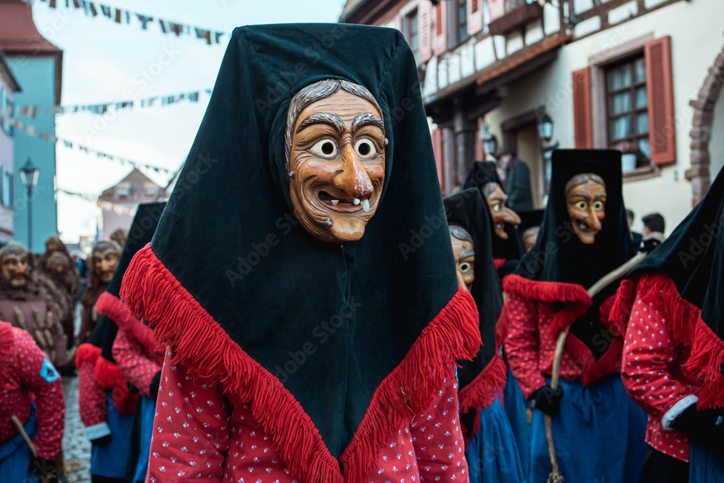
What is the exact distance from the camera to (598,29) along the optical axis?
13.0 m

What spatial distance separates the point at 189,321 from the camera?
1.88 meters

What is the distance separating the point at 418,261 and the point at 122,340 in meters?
3.27

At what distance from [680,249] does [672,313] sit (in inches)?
11.3

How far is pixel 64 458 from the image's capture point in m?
6.71

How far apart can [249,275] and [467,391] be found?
1895 millimetres

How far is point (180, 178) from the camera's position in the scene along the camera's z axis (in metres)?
1.98

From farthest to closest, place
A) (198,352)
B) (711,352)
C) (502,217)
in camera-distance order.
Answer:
(502,217)
(711,352)
(198,352)

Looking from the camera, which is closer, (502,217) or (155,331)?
(155,331)

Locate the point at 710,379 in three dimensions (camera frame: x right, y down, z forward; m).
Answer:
(1.39, 0.55, 2.94)

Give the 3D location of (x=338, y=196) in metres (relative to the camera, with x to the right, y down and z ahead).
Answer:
(-0.06, -0.12, 1.95)

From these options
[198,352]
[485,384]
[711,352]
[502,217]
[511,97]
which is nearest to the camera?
[198,352]

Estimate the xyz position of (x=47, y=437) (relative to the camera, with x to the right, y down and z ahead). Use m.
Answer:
(-1.76, 1.09, 4.06)

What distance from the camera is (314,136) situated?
6.39ft

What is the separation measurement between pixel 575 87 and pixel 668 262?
11.0 metres

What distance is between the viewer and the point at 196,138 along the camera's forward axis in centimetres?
198

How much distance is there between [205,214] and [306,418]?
0.60m

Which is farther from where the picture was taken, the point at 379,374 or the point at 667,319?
the point at 667,319

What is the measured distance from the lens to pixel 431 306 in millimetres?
2055

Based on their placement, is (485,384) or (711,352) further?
(485,384)

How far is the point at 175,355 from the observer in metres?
1.91

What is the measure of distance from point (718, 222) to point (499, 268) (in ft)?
8.31

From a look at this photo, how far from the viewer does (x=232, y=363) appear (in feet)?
6.18
